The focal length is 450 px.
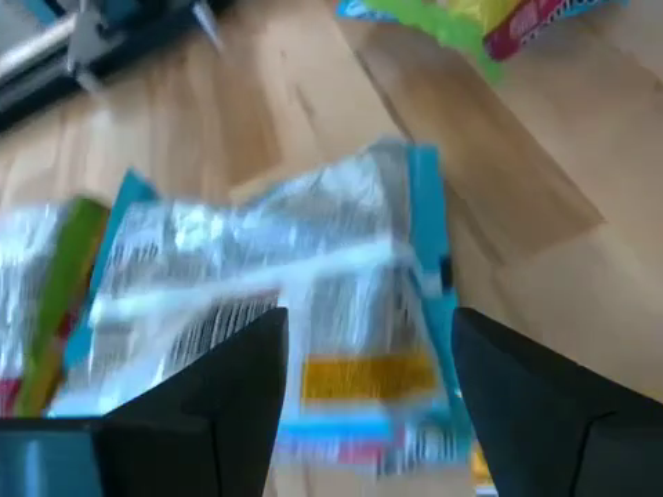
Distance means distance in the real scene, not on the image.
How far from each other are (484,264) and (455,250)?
0.039 ft

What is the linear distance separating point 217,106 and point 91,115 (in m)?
0.129

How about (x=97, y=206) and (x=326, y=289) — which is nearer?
(x=326, y=289)

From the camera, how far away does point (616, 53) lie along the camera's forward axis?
180 millimetres

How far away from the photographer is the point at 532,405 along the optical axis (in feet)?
0.235

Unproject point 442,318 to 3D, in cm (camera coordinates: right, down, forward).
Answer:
(3.4, 2.1, 13.5)

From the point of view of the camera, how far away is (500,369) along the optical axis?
82 mm

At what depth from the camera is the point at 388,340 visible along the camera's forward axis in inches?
4.85

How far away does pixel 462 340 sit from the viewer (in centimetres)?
9.9

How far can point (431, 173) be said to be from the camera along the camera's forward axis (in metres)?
0.164

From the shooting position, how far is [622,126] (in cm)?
16.1

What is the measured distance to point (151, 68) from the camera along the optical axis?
0.340m

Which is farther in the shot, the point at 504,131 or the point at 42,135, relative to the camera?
the point at 42,135

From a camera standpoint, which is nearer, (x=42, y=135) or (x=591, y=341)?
(x=591, y=341)

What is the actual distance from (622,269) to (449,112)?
0.099 meters

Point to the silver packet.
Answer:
(264, 298)

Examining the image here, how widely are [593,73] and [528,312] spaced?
109 mm

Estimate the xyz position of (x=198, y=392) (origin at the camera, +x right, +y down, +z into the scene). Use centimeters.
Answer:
(-1.9, 2.1, 6.4)
